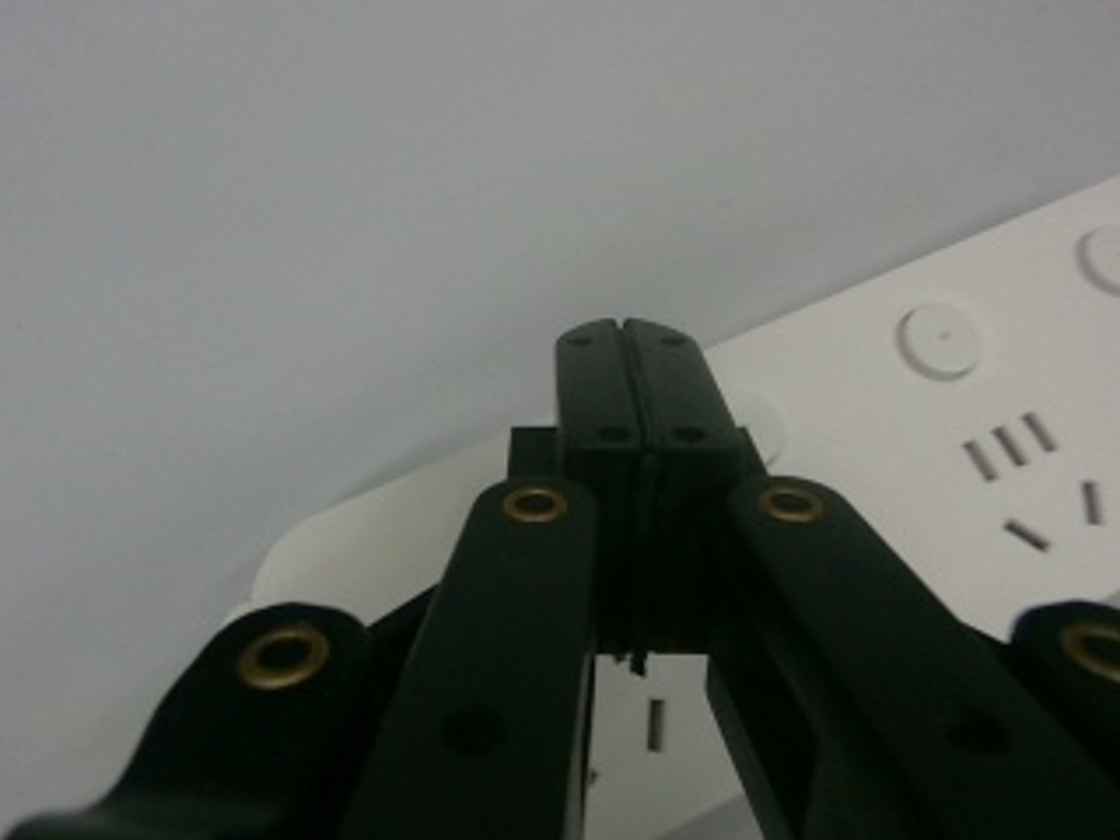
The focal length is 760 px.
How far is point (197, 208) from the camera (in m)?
0.187
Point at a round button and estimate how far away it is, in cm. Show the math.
Location: (936, 330)
Edges: (901, 343), (978, 343)
Apparent span = 978 - 901 = 77 px
True span ~ 1.4 cm
Depth = focal length * true span / apparent span = 760 * 1.4 / 77 = 13.8 cm
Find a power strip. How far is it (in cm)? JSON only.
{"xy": [1037, 393], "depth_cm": 13.7}
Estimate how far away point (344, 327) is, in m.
0.175
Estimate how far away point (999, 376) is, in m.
0.138
